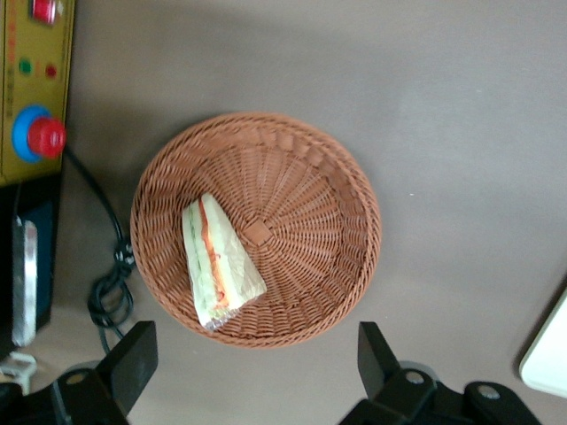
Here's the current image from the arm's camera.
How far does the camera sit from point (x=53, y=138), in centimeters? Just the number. 35.7
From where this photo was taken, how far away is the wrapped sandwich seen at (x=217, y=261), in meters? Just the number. 0.372
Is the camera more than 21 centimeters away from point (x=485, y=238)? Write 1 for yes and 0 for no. 1
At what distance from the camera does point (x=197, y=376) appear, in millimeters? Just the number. 528
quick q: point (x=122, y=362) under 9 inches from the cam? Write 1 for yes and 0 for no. 1
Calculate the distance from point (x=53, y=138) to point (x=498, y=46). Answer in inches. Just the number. 19.6
